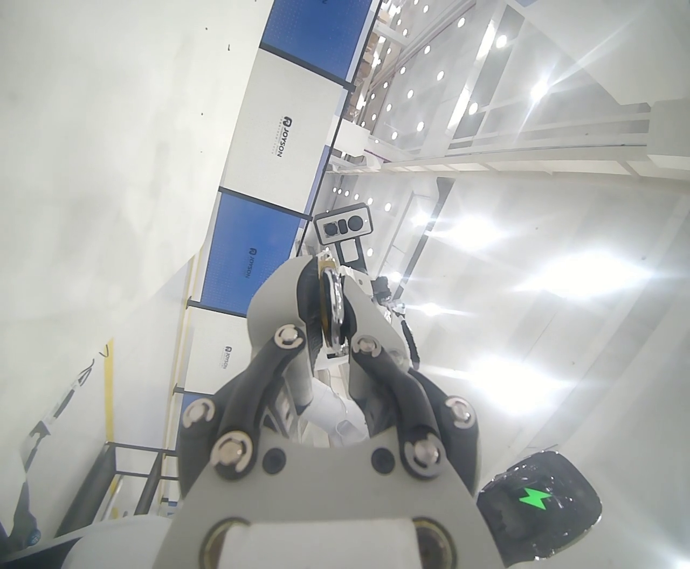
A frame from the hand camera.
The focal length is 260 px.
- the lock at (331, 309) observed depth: 0.11 m
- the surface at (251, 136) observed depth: 2.65 m
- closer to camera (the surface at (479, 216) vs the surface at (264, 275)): the surface at (264, 275)
